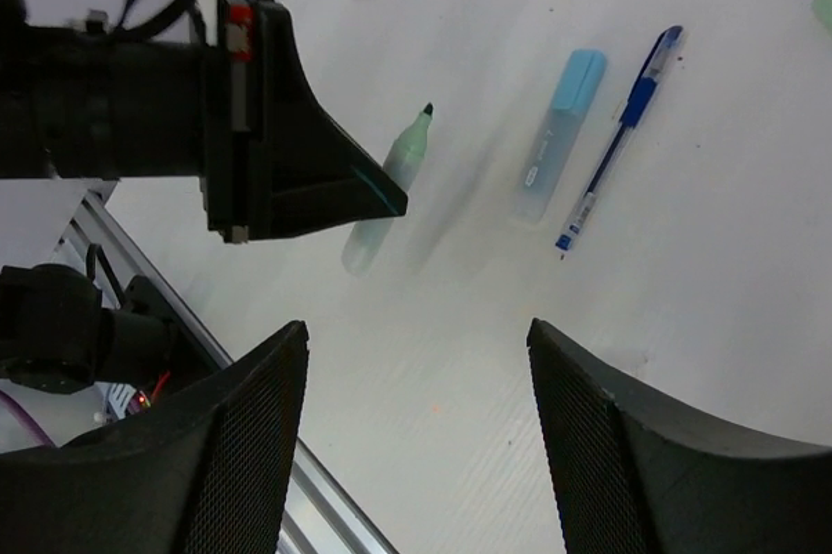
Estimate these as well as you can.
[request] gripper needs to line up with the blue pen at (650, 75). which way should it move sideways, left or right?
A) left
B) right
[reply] B)
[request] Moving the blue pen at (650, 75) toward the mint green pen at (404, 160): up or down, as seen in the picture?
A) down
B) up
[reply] A)
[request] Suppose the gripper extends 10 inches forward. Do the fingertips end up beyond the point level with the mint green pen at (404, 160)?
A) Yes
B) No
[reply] A)
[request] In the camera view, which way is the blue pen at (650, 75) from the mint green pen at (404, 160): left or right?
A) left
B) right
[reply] B)
